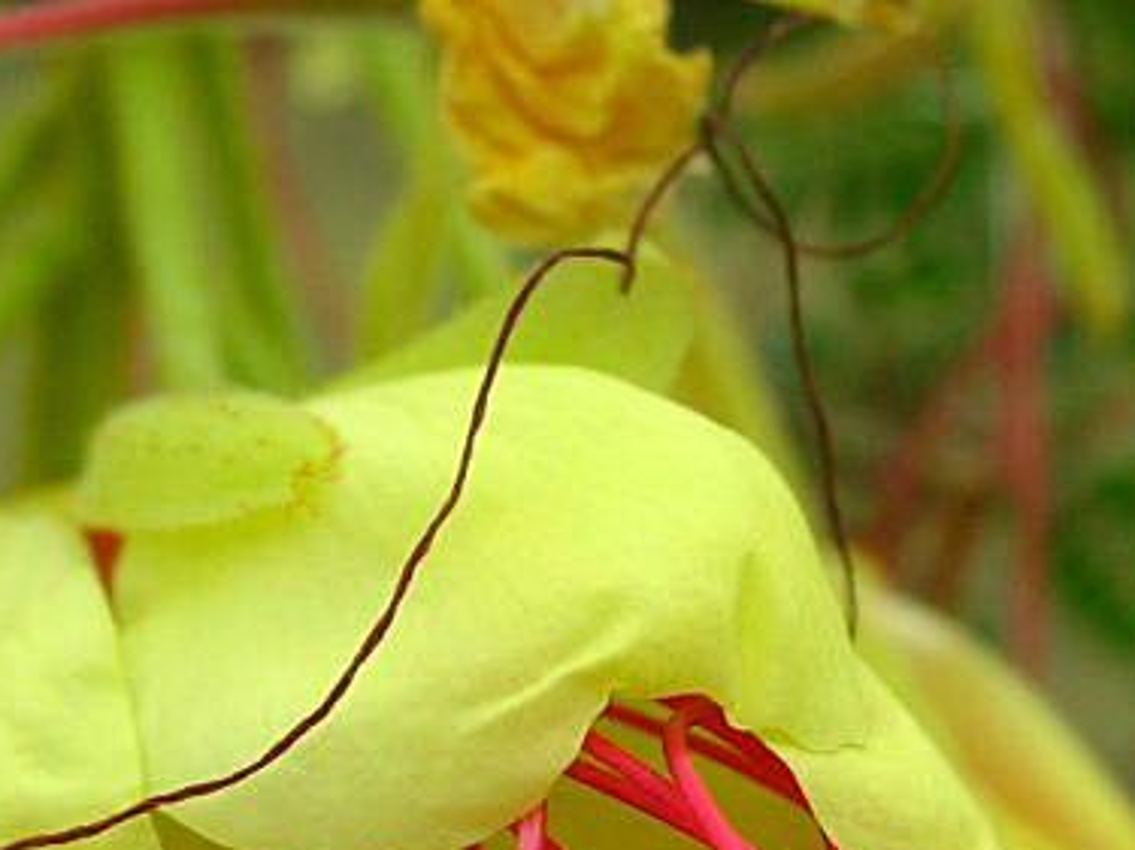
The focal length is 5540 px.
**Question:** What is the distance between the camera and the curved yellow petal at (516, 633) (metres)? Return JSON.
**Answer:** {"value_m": 0.134}

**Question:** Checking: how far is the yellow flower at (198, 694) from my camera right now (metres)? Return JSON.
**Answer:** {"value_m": 0.137}

